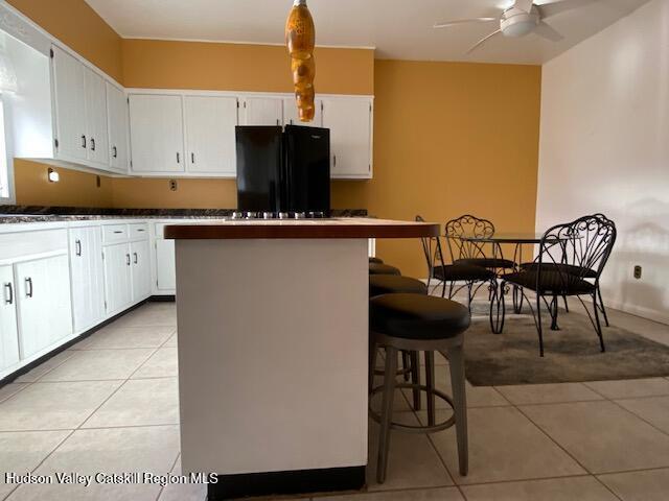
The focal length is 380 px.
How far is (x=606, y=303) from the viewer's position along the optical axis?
12.3ft

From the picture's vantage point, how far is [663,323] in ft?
10.1

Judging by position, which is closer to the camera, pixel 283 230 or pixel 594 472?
pixel 283 230

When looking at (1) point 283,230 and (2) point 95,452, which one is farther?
(2) point 95,452

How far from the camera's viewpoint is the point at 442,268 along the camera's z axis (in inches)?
111

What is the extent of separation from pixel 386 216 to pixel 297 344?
3.70 m

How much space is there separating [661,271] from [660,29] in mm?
2008

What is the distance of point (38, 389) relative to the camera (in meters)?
1.94

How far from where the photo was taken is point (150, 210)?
165 inches

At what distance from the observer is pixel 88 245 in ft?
8.90

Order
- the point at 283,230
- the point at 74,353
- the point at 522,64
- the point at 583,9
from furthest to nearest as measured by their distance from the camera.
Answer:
the point at 522,64 > the point at 583,9 > the point at 74,353 > the point at 283,230

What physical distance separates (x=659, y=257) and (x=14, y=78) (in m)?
5.02

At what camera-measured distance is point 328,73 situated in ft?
13.4

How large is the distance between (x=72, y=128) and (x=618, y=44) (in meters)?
4.86

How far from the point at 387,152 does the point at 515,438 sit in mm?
3664

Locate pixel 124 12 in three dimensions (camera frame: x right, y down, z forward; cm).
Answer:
(-190, -217, 342)

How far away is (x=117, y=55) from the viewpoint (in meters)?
3.83

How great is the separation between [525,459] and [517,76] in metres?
4.69

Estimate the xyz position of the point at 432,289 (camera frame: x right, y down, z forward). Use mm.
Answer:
(1134, 455, 4371)

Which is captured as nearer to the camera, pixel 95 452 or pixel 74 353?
pixel 95 452

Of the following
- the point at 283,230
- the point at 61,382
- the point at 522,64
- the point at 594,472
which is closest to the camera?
the point at 283,230

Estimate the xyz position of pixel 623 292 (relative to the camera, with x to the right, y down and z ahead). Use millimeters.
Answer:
(2692, 394, 3508)

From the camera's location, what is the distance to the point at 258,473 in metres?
1.18
